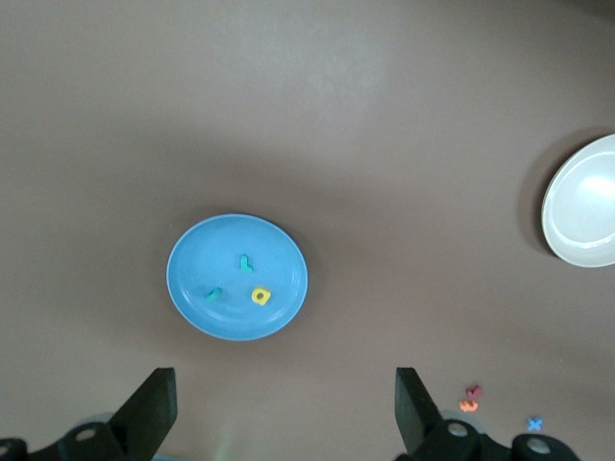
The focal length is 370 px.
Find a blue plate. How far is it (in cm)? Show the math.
Pixel: (229, 256)
Endpoints: (167, 277), (307, 277)
Size in the image = 307 - 167 = 140 px
Actual size ≈ 19.7 cm
Depth = focal length × actual size / size in the image = 370 × 19.7 / 140 = 52.1 cm
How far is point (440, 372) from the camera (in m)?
0.636
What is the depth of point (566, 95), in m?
0.490
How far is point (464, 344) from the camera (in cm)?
61.9
